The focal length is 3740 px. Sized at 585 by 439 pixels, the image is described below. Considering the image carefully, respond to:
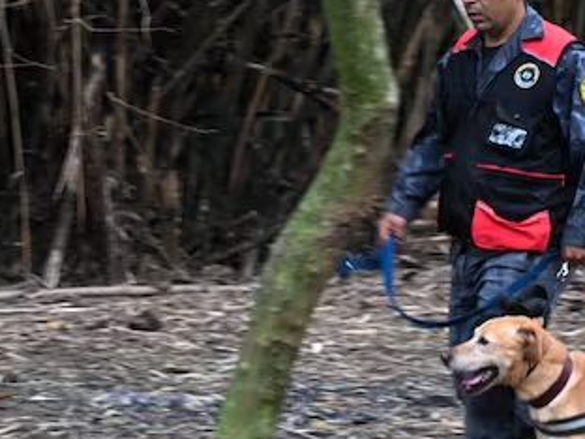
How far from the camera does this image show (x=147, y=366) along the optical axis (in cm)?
1352

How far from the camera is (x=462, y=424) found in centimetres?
1229

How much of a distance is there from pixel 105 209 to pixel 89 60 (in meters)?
0.73

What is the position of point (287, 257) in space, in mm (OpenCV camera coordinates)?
(-10, 78, 7614)

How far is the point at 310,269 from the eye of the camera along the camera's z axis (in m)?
7.58

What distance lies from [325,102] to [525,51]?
280 inches

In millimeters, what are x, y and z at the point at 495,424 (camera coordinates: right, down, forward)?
(506, 510, 9298)

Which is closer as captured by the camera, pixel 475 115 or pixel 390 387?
pixel 475 115

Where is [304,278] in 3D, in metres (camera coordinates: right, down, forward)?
(0.02, 0.12, 7.59)

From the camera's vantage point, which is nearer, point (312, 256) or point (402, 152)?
point (312, 256)

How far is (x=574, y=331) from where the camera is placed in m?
14.7

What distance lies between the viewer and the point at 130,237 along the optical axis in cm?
1592

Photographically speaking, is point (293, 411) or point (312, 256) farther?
point (293, 411)

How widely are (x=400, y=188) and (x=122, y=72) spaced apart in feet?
18.7

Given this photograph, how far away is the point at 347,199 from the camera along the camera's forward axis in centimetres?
761

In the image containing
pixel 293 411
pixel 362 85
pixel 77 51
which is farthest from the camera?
pixel 77 51

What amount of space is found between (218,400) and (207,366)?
849mm

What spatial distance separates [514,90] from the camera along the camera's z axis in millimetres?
9256

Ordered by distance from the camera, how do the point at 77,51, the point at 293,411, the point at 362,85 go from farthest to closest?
the point at 77,51
the point at 293,411
the point at 362,85

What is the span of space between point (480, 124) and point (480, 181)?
0.50ft

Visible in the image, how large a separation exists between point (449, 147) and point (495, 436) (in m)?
0.83

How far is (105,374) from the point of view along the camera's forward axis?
13.3m

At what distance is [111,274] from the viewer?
51.6ft
